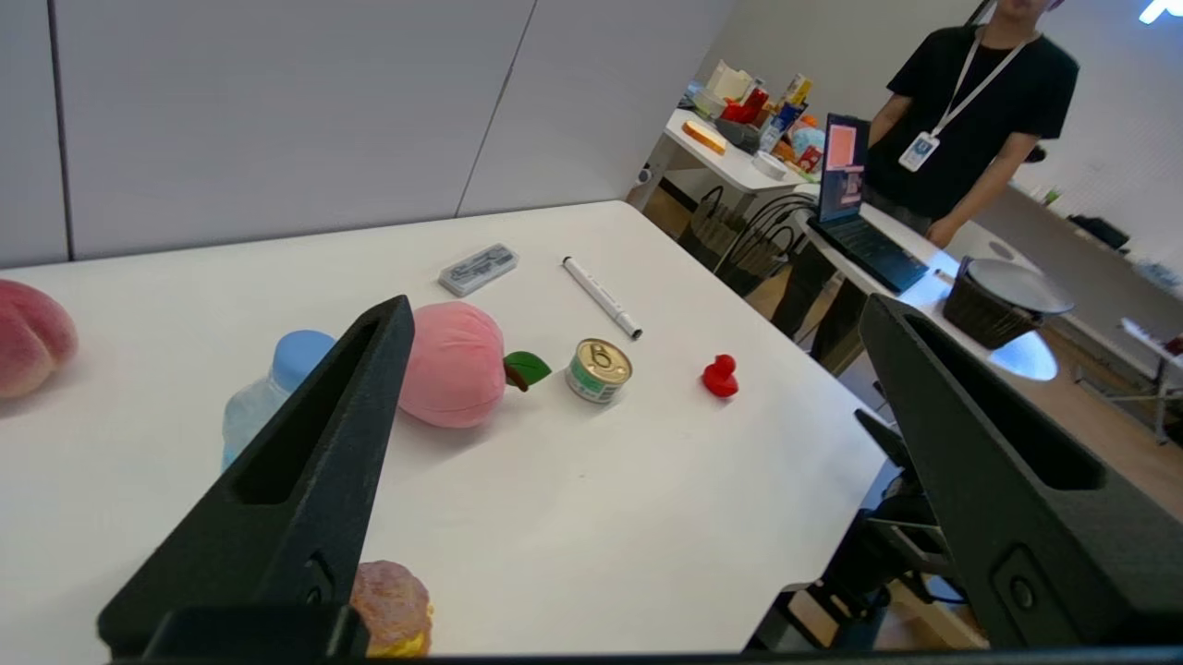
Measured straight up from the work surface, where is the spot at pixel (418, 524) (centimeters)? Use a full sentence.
Measured up from the work surface, the spot at pixel (418, 524) is at 0.0 centimeters.

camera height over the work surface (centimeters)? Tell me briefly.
The camera is 40.9 centimeters above the work surface.

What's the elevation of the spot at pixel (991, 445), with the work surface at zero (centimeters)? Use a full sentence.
The spot at pixel (991, 445) is 37.5 centimeters above the work surface.

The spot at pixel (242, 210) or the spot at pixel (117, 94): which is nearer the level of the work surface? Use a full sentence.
Of the spot at pixel (242, 210) and the spot at pixel (117, 94), the spot at pixel (242, 210) is lower.

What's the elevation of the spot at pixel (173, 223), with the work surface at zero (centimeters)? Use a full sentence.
Measured up from the work surface, the spot at pixel (173, 223) is at 2.5 centimeters.

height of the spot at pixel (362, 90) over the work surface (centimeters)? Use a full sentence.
Measured up from the work surface, the spot at pixel (362, 90) is at 16.5 centimeters.

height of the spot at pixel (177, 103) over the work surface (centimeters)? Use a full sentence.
Measured up from the work surface, the spot at pixel (177, 103) is at 14.0 centimeters.

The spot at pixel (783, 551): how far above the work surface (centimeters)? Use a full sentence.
Relative to the work surface, the height of the spot at pixel (783, 551) is 0.0 centimeters.

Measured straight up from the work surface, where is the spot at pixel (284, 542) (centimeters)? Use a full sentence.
Relative to the work surface, the height of the spot at pixel (284, 542) is 33.9 centimeters.

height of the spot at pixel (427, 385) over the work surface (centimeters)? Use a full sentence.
Relative to the work surface, the height of the spot at pixel (427, 385) is 5.3 centimeters.

